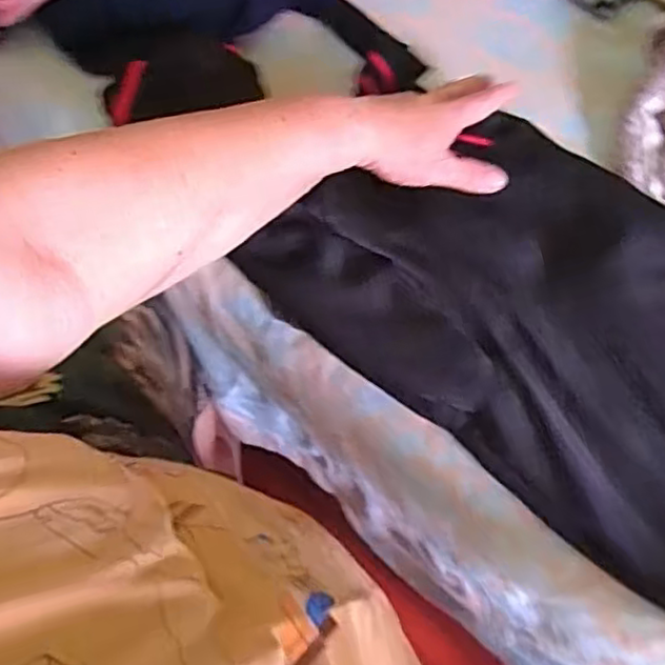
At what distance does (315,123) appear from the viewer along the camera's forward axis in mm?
444

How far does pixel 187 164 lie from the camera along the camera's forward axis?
39.2 cm

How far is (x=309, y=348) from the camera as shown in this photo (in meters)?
0.568

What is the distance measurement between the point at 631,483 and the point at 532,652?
19.0 centimetres

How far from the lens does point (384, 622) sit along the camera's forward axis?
1.256 feet

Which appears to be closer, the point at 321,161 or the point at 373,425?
the point at 321,161

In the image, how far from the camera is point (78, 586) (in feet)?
0.796

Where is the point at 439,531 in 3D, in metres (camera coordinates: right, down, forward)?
(0.085, 0.151, 0.565)

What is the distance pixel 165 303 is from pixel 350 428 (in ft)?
0.793

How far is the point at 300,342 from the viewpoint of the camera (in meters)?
0.572

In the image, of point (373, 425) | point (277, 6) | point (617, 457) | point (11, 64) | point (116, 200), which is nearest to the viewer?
point (116, 200)

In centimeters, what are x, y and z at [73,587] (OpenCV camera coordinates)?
(-8.2, 7.9, 24.1)

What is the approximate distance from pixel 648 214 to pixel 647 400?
144 millimetres

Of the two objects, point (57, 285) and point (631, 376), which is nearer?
point (57, 285)

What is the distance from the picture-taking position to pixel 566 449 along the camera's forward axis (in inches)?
18.94

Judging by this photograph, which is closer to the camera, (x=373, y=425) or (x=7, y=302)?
(x=7, y=302)

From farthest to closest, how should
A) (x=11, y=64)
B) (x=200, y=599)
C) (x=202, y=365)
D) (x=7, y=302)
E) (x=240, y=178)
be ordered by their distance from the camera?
1. (x=11, y=64)
2. (x=202, y=365)
3. (x=240, y=178)
4. (x=7, y=302)
5. (x=200, y=599)

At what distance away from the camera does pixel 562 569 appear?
0.488m

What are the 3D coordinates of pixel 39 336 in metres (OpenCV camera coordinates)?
(-0.142, -0.001, 0.354)

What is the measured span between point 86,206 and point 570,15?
513 mm

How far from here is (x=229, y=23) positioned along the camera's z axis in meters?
0.639

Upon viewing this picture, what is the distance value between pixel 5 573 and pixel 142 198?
0.207 metres

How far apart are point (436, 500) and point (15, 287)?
1.120 ft
